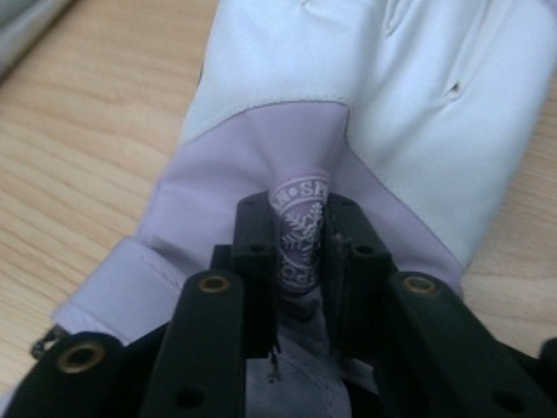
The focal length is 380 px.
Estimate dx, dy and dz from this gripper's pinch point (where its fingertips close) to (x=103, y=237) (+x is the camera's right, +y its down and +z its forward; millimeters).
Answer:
(-67, 4, 24)

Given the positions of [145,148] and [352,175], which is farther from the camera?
[145,148]

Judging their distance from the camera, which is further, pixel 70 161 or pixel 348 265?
pixel 70 161

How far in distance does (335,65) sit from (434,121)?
0.106 feet

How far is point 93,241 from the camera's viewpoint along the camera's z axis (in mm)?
136

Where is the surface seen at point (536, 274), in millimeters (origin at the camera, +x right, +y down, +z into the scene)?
(79, 20, 120)

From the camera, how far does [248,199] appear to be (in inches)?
4.02

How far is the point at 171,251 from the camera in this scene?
10.9 cm

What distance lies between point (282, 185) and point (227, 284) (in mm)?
36

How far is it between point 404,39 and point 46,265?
0.14 meters

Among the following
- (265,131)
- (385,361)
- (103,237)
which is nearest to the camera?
(385,361)

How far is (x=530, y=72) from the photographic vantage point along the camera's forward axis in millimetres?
102

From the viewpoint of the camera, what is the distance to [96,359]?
0.176 ft

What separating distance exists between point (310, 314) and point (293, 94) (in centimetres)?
5.6

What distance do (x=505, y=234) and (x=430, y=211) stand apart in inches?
1.42

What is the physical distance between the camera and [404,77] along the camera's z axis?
10.8cm

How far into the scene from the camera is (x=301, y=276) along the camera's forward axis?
0.09m

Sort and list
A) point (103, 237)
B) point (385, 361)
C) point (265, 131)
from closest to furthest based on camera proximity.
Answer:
point (385, 361)
point (265, 131)
point (103, 237)

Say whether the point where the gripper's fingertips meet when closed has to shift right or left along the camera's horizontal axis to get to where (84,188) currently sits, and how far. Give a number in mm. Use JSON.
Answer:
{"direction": "left", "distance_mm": 79}

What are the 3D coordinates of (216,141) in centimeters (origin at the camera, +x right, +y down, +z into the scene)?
(-1.8, -2.0, 11.0)

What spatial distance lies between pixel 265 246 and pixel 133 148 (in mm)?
98

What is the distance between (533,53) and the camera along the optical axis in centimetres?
10.2

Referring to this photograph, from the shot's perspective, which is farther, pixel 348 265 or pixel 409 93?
pixel 409 93

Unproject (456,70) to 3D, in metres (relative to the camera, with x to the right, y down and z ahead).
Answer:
(0.050, -0.039, 0.108)

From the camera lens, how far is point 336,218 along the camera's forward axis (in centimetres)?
8.9

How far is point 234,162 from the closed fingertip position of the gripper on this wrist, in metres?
0.03

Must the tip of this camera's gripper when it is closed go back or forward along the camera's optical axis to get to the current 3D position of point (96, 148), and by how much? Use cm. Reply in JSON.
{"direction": "forward", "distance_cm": 4.0}
